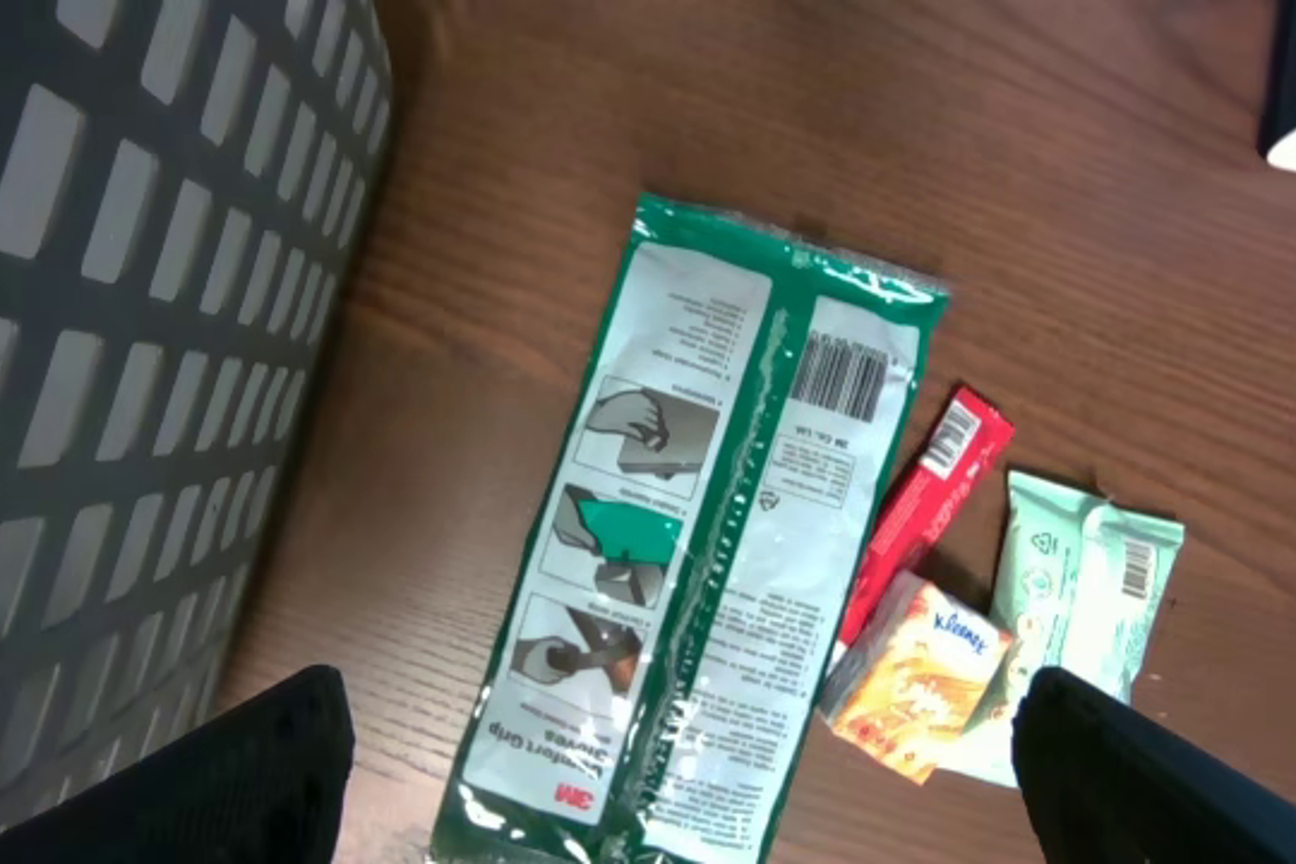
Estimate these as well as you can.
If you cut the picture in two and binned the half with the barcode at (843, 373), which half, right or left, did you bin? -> Right
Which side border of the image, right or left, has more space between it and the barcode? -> Left
